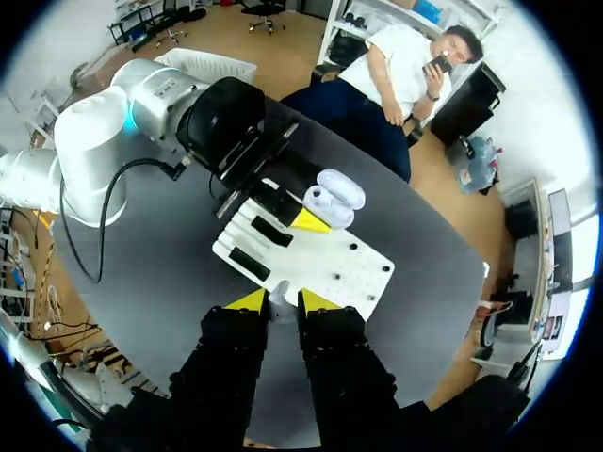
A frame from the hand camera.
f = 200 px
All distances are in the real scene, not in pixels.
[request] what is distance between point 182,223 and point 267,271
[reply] I get 17.6 cm.
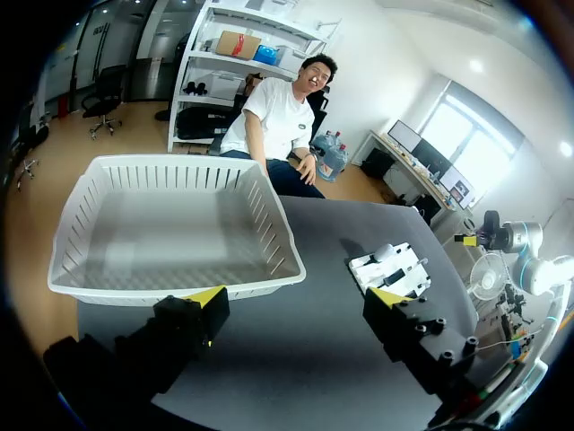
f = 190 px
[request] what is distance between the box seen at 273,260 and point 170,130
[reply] I get 179.7 cm.
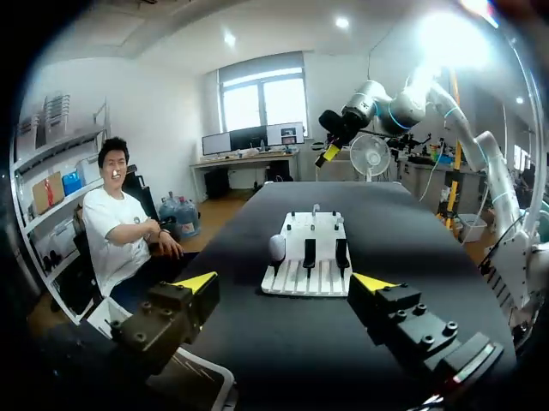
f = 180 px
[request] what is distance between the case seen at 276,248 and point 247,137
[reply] I get 268.5 cm.
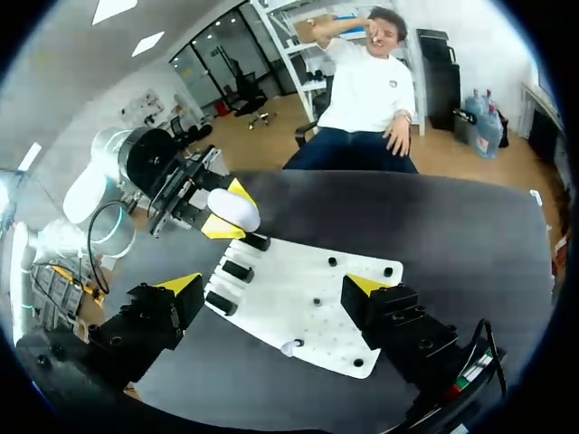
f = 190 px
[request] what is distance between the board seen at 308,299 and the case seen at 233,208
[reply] I get 16.1 cm.
